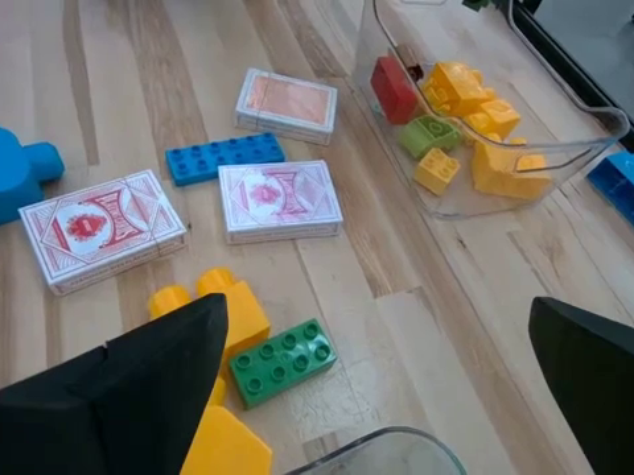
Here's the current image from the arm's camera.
Input: Now find how far the picture cards @ (278,202) is from the thin blue brick @ (233,157). Tell me briefly.
Output: Straight line: 6.4 centimetres.
Input: So how far away from us is the thin blue brick @ (233,157) in this picture? Tell me briefly.
Output: 37.4 centimetres from the camera.
Input: what depth is the picture cards @ (278,202) at
Tell me briefly.
Output: Roughly 34.7 centimetres from the viewpoint.
Input: Say the depth of the spot at pixel (301,219). Tell me briefly.
Output: Roughly 34.1 centimetres from the viewpoint.
Input: How far away from the viewer does the spot at pixel (135,166) sit? Tell me briefly.
Output: It's 36.4 centimetres away.
Input: Report the depth value at the spot at pixel (317,281). Tell me briefly.
Output: 33.4 centimetres, roughly.
Input: how far away is the spot at pixel (544,62) from the camera in this shot
Tell me briefly.
Output: 58.4 centimetres.
